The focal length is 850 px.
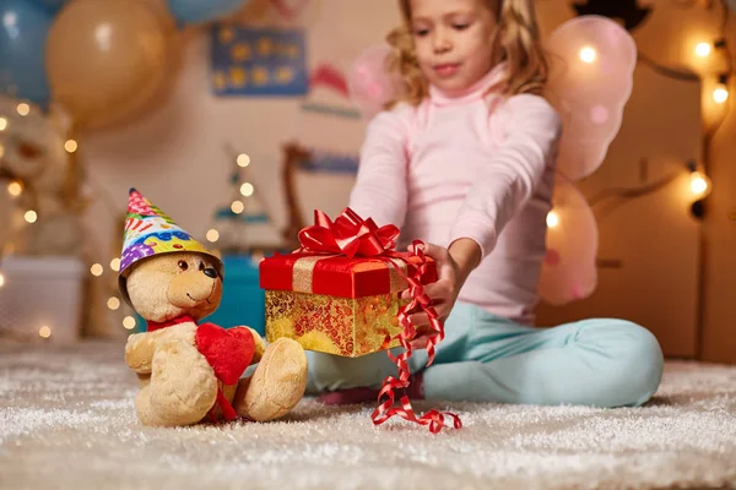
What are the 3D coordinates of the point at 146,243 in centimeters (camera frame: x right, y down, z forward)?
(-24, 0, 92)

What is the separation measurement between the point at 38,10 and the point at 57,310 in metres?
0.77

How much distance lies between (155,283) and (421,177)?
1.86 feet

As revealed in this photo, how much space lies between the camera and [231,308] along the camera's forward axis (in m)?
1.95

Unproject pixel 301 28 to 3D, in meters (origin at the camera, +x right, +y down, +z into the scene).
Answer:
(-0.19, -0.62, 2.43)

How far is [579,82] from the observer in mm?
1442

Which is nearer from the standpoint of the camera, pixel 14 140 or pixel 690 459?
pixel 690 459

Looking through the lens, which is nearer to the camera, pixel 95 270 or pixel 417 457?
pixel 417 457

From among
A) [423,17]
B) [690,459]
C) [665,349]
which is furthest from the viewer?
[665,349]

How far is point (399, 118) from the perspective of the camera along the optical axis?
142 cm

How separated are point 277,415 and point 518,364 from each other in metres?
0.36

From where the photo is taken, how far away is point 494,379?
3.74 ft

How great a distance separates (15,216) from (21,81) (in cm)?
36

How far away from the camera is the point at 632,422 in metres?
0.97

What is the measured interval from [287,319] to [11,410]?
1.19 feet

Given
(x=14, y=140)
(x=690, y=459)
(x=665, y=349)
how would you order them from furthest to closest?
(x=14, y=140)
(x=665, y=349)
(x=690, y=459)

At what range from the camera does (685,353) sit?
1.84 meters

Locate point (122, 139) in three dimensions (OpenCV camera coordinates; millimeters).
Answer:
(-694, -300, 2398)

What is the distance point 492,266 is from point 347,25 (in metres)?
1.37

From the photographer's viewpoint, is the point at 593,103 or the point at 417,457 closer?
the point at 417,457

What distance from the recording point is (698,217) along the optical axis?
1.83m

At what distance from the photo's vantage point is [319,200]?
7.94ft

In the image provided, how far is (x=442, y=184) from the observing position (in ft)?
4.38
